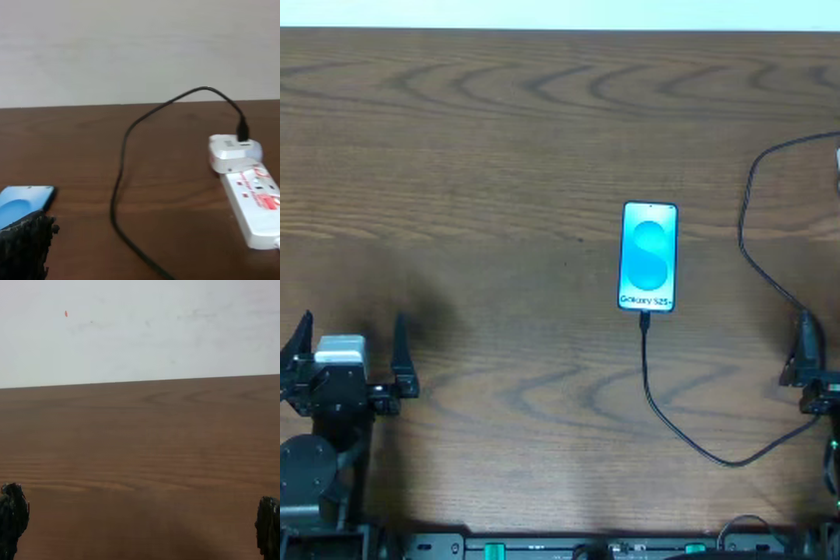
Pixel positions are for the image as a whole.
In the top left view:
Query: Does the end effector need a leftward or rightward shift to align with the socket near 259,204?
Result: right
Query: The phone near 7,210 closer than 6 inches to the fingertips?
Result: No
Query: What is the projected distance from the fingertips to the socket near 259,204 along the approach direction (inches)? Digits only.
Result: 6.5
